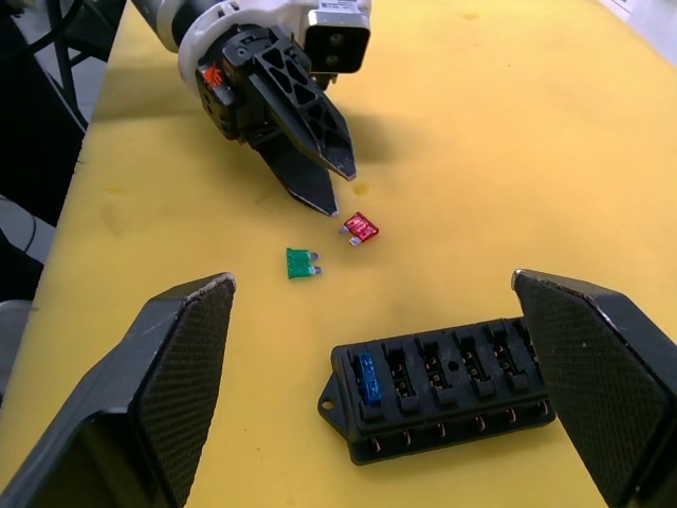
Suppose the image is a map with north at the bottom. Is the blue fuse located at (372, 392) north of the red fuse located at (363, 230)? Yes.
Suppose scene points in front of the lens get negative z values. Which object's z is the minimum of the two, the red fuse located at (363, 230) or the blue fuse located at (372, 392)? The red fuse.
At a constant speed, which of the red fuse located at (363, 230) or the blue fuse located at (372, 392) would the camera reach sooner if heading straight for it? The blue fuse.
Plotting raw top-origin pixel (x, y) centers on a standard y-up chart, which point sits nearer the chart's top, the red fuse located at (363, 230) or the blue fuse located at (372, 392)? The blue fuse.
